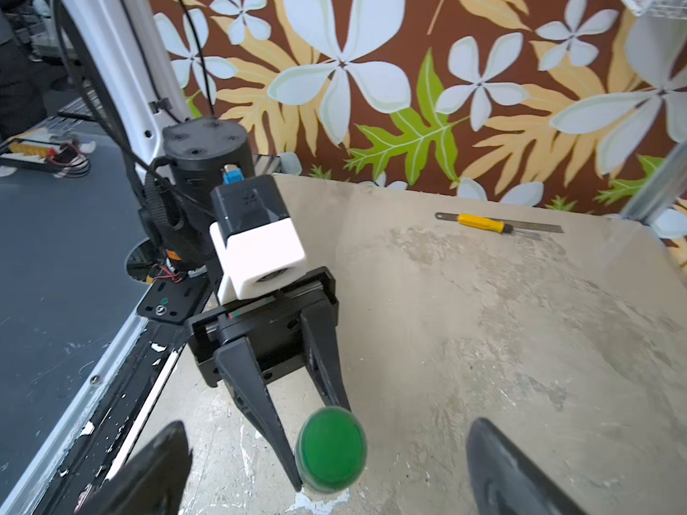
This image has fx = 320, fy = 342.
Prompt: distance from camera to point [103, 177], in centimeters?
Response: It's about 61 cm away.

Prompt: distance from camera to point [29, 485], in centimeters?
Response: It's about 29 cm away.

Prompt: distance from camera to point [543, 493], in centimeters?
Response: It's about 7 cm away.

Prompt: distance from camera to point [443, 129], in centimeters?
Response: It's about 61 cm away.

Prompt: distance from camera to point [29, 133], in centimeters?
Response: It's about 67 cm away.

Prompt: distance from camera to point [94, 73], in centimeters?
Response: It's about 24 cm away.

